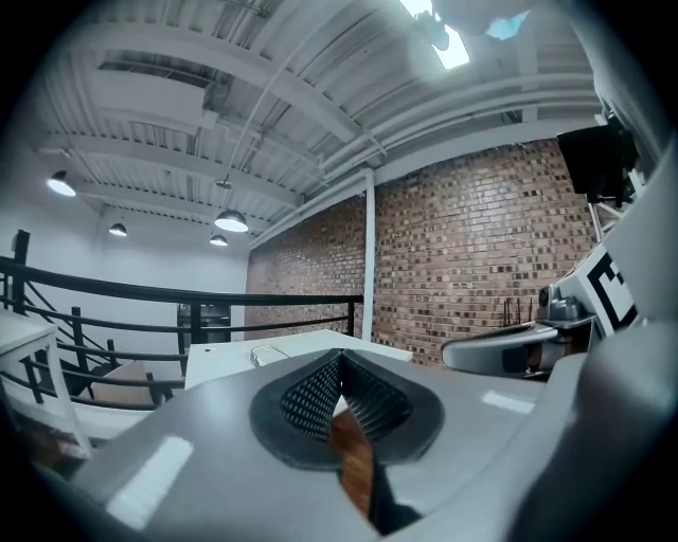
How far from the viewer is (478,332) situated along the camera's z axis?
987 millimetres

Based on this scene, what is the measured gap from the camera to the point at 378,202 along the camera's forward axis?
184.9cm

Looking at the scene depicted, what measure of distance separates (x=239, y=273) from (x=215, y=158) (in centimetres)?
434.2

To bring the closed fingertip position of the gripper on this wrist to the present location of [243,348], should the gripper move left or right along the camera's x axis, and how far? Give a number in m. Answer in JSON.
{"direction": "left", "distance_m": 0.427}

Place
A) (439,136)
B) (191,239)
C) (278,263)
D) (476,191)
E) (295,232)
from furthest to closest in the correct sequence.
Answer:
1. (191,239)
2. (278,263)
3. (295,232)
4. (439,136)
5. (476,191)

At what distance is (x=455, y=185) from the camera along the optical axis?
47.84 inches

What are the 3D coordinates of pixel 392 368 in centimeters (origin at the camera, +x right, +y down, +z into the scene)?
(2.9, 5.2, 7.4)

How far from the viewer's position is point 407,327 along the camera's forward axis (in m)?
1.433

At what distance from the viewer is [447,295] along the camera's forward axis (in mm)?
1214

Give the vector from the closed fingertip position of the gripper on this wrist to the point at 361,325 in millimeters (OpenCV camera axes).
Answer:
(272, 596, 1693)

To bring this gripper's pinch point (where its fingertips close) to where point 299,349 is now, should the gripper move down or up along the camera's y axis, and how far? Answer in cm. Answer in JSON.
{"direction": "down", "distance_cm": 30.9}

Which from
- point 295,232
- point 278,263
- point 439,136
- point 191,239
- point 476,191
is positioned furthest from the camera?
point 191,239

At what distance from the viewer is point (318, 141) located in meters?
1.809

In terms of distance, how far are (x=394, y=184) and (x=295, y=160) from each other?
5.096 ft

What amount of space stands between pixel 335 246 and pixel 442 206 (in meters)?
1.457

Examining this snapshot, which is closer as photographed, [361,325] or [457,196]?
[457,196]

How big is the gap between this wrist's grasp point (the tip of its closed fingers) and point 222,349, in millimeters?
725

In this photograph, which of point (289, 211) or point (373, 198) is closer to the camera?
point (373, 198)

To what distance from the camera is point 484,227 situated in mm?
1032

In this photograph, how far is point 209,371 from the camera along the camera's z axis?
0.376 meters

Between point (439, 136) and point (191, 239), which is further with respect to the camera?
point (191, 239)

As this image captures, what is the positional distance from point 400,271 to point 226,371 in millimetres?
1563

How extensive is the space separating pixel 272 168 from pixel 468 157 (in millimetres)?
2801

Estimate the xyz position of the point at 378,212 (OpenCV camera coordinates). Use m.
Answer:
(0.492, -0.705, 1.830)

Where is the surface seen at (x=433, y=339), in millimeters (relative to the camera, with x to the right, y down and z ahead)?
(859, 620, 1240)

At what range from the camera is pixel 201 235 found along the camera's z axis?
4443 millimetres

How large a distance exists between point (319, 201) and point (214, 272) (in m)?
4.651
